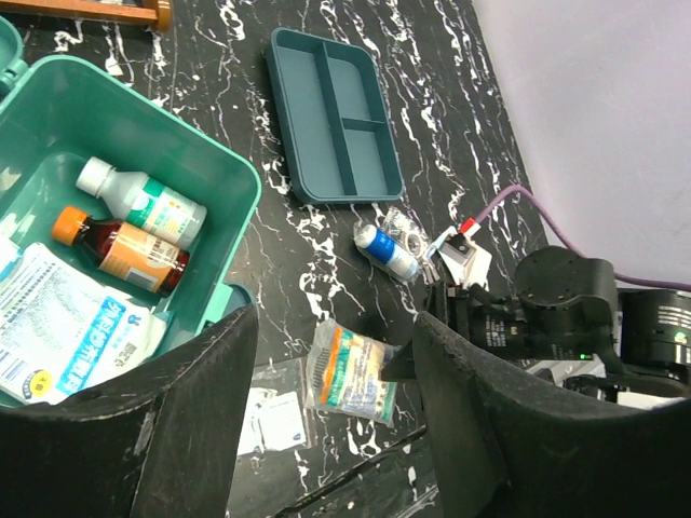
The breadth of the white bottle seen at (x=141, y=199) is about 4.2cm.
The range from the camera to the small blue-cap bottle seen at (x=388, y=248) is 50.6cm.
Of the tray and the kit, the one farther from the camera is the tray.
The white-blue pack has a depth from the camera of 29.2cm.
Going straight from the kit seen at (x=217, y=162) to the small blue-cap bottle seen at (x=388, y=248) covers 24.6cm.
